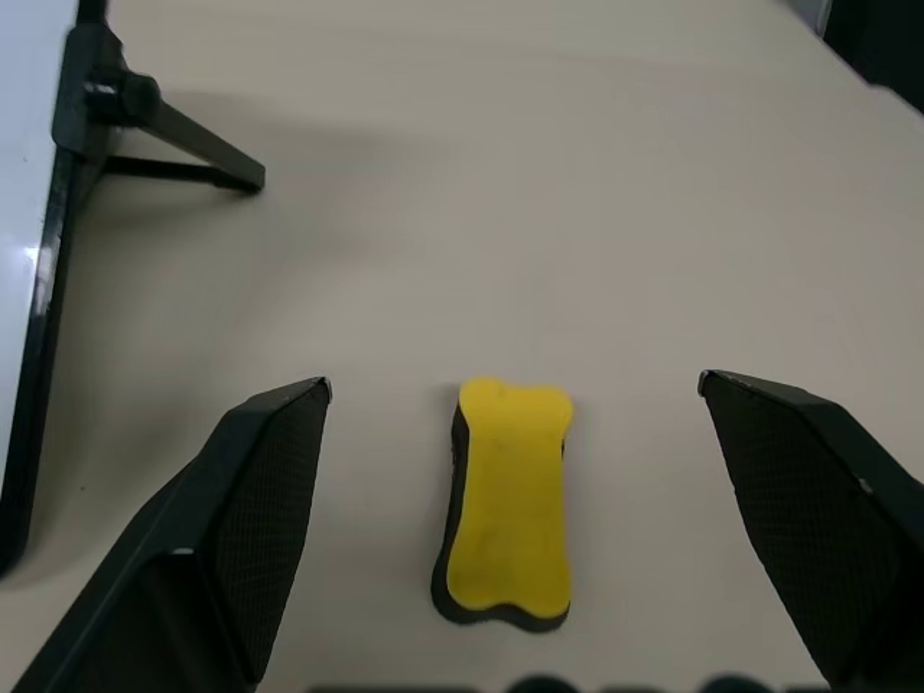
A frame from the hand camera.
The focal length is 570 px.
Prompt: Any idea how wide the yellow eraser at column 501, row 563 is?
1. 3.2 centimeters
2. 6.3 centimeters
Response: 1.

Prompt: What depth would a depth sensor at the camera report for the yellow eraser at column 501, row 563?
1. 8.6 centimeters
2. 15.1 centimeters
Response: 2.

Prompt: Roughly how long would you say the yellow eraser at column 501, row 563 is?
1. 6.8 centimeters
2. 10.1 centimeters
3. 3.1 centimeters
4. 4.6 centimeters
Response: 1.

